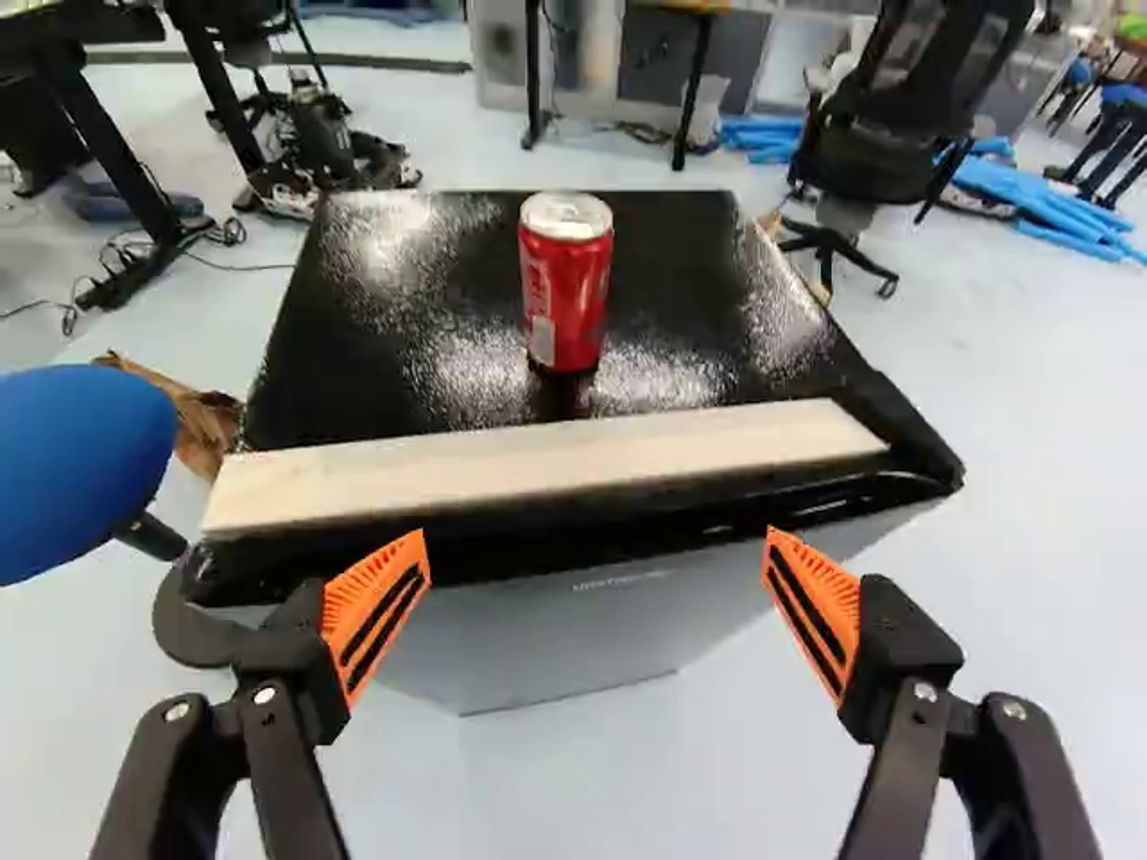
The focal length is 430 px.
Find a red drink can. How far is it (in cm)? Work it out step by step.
Position in the image: (565, 289)
Edge pixels: (565, 192), (565, 371)
Span in the image = 371 - 192 = 179 px
Real span: about 11.8 cm
Distance = focal length * real span / span in the image = 430 * 11.8 / 179 = 28.3 cm
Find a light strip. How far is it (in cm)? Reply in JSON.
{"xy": [540, 466], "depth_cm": 27.5}
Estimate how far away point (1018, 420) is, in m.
1.50
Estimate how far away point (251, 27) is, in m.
1.88
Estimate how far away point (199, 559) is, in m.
0.23
